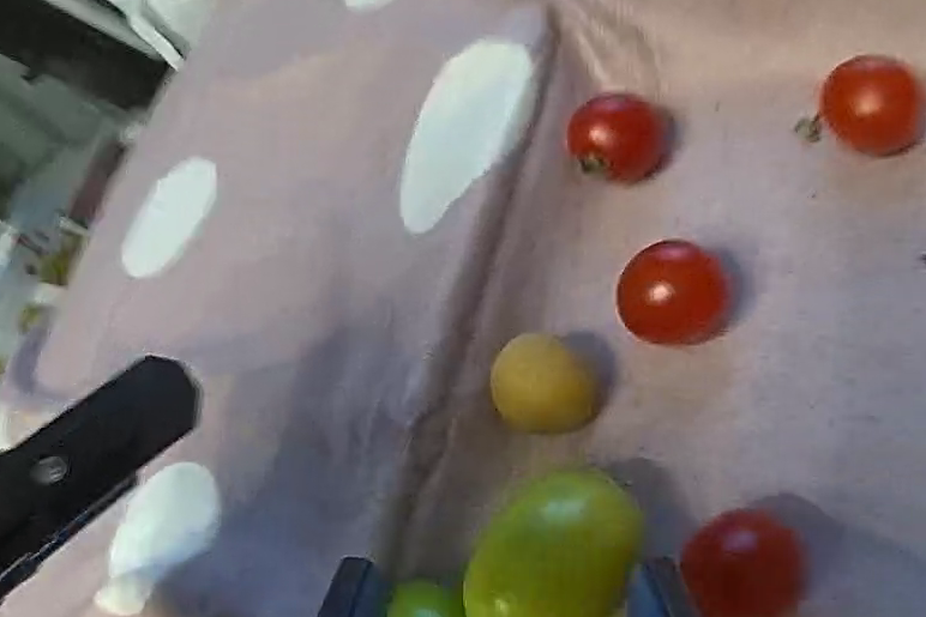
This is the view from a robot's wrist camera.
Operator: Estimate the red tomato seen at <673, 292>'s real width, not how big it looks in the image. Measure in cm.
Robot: 3cm
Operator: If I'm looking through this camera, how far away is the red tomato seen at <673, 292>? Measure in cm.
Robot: 17cm
